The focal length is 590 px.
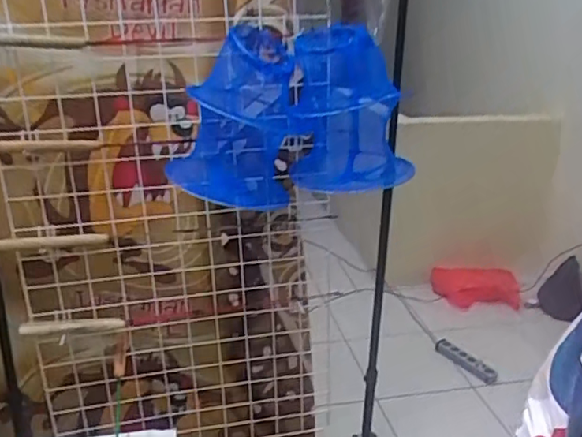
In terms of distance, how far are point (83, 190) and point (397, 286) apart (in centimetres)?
202.5

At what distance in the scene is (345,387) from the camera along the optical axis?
2.032 m

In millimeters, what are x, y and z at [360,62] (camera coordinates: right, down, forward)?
(121, -269, 1016)

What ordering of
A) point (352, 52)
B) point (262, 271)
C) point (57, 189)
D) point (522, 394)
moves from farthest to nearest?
point (522, 394) > point (262, 271) > point (57, 189) > point (352, 52)

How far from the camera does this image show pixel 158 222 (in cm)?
111.1

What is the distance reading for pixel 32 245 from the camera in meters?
1.039

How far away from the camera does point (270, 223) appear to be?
118.3 centimetres

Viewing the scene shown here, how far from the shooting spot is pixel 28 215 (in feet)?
3.708

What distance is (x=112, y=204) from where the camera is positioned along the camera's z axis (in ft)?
3.689

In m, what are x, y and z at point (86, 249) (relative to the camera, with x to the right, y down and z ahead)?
(-0.386, 0.059, 1.108)

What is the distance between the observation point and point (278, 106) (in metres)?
1.085

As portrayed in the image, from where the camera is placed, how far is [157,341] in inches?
48.27

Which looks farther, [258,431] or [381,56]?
[258,431]

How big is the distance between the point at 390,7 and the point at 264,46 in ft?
0.782

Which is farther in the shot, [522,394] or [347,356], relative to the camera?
[522,394]

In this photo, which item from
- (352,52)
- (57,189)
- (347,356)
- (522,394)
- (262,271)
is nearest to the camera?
(352,52)

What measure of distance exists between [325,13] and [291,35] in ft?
0.283

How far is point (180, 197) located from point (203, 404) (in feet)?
1.648

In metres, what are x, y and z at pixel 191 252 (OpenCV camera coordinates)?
(-0.208, 0.071, 1.225)

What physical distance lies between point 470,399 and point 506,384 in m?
0.276

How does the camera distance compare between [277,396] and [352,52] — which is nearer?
[352,52]

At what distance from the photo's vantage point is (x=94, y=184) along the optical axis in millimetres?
1096

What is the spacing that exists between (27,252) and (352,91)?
643mm
